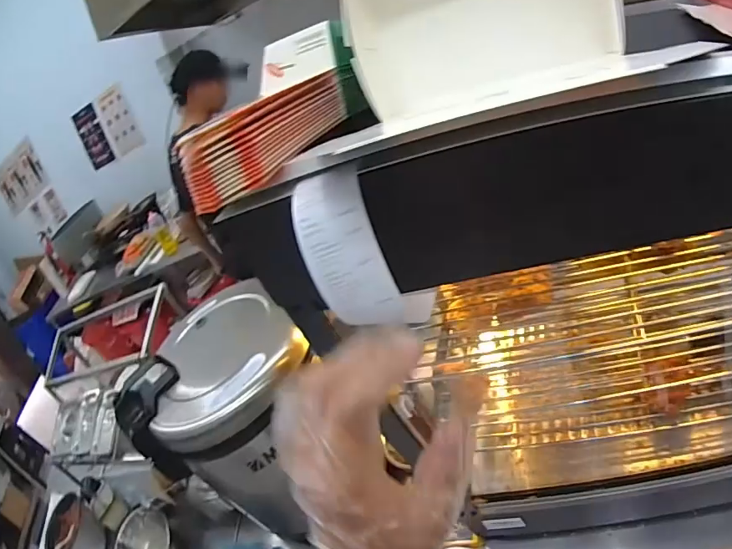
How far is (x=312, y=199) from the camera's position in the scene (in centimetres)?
37.2

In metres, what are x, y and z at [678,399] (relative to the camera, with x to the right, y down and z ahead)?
(0.415, 0.179, 0.591)

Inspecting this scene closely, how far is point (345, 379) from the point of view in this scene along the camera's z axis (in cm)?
22.3

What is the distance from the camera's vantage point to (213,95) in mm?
1868

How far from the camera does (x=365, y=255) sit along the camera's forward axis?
1.182 ft

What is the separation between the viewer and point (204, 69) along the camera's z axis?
1759 millimetres

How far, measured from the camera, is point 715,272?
0.529m

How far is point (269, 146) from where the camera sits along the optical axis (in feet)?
1.253

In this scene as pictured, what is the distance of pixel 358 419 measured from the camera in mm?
222

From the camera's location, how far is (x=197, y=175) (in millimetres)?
397

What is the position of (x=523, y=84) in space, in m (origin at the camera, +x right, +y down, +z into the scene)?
(0.099, -0.129, 0.318)
